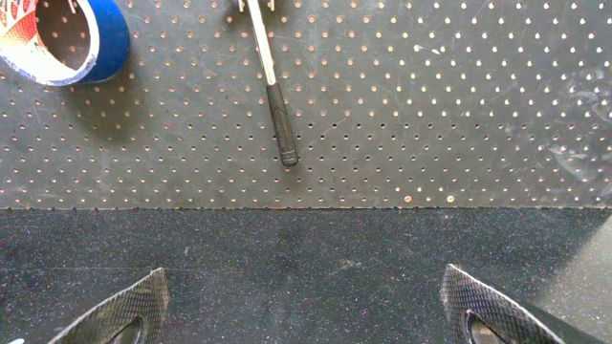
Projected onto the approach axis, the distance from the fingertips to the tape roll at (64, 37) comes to 0.246 metres.
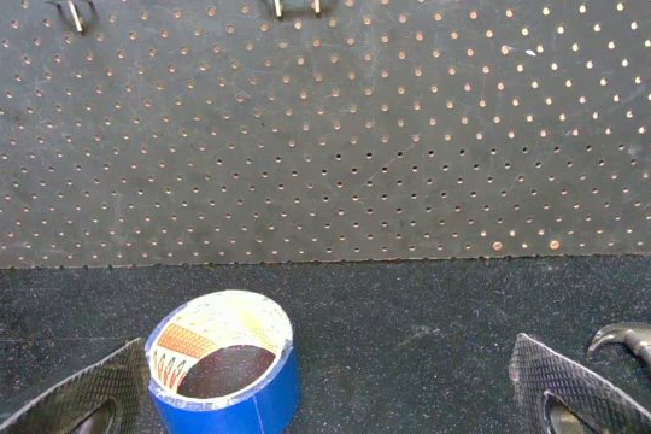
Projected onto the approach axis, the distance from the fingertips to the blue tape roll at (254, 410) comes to 0.066 metres.
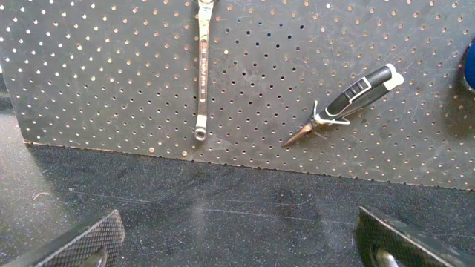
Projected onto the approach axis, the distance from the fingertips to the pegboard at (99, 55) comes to 0.251 metres.
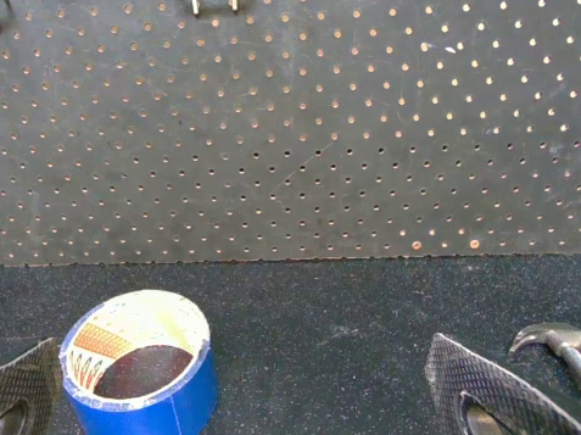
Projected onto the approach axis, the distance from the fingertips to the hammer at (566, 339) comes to 0.124 metres.
